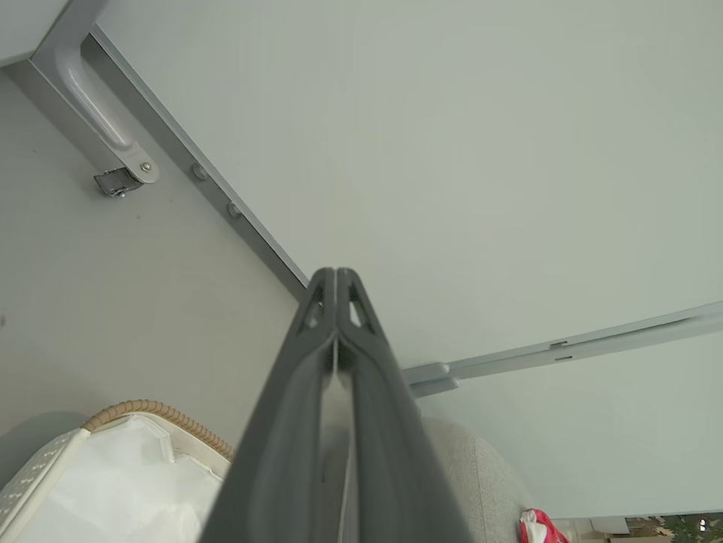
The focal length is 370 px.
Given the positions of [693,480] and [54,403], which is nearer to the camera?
[54,403]

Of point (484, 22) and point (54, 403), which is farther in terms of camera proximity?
point (484, 22)

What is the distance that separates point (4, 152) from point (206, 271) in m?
0.325

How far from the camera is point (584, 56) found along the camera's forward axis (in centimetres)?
45.1

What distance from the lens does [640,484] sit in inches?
45.52

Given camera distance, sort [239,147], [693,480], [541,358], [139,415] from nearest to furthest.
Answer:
[139,415] → [239,147] → [541,358] → [693,480]

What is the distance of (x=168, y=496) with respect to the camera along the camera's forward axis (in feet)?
1.334

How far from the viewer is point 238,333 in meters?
0.653

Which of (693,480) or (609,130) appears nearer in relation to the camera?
(609,130)

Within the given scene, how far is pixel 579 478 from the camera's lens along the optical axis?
3.868 ft

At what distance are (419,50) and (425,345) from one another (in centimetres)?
60.3

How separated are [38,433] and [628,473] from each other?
1.417m

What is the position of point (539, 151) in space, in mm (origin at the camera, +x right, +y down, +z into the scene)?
(253, -171, 539)

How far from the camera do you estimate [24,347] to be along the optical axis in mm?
367

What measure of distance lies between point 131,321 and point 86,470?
0.205m

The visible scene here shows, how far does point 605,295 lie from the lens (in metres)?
0.710

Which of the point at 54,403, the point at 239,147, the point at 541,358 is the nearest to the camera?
the point at 54,403

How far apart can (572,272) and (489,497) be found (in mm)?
398

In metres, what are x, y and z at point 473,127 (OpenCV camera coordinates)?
(0.158, -0.203, 0.527)

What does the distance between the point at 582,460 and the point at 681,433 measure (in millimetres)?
262

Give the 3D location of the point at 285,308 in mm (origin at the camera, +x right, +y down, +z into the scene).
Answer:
(-165, 82, 796)

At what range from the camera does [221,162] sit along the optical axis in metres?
0.607

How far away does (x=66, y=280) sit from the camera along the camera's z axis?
1.392 feet
